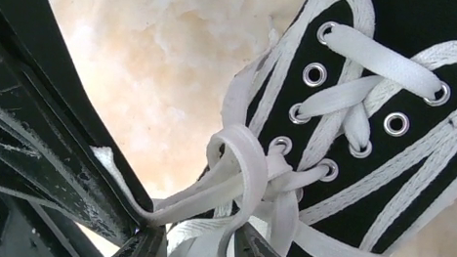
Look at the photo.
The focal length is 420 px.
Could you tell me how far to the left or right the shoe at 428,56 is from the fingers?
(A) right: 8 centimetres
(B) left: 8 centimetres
A
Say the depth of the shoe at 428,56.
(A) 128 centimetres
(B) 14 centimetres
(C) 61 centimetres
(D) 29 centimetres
B
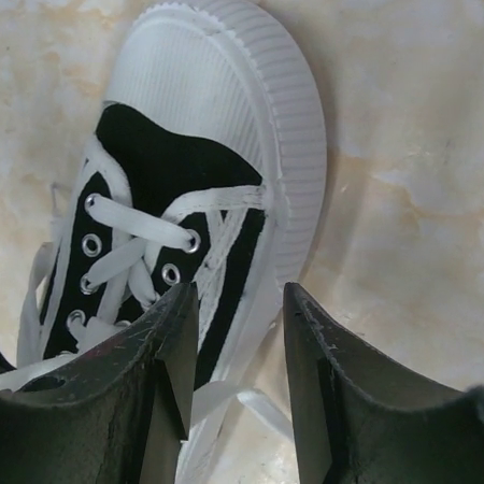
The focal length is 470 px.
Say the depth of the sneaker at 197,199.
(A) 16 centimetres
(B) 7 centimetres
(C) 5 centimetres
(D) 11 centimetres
A
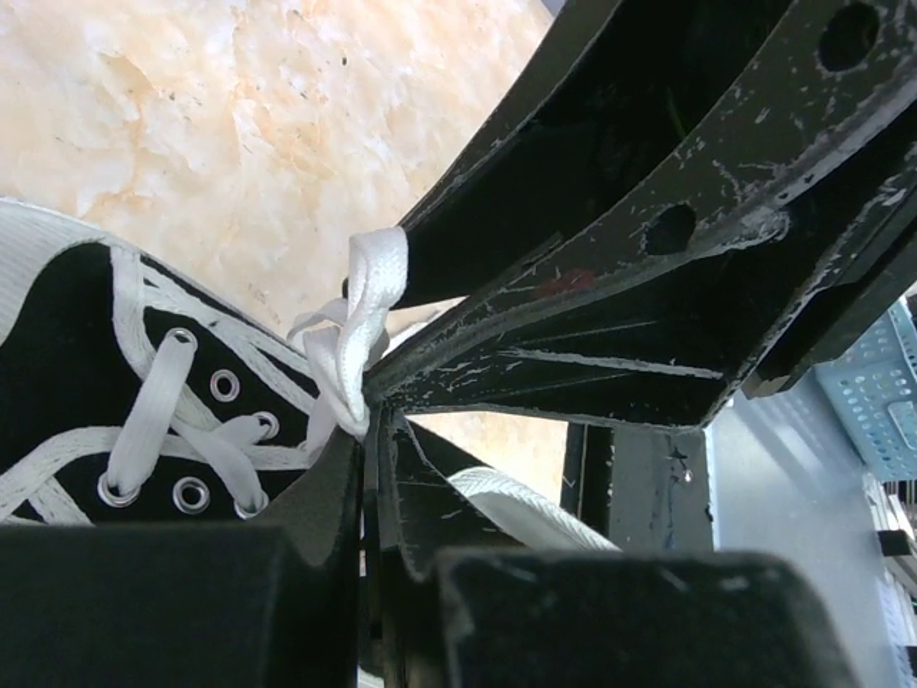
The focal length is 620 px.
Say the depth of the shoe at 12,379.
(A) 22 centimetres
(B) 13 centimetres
B
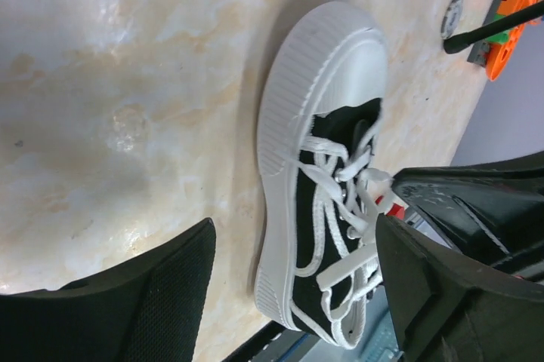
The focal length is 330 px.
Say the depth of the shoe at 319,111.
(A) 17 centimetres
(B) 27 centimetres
A
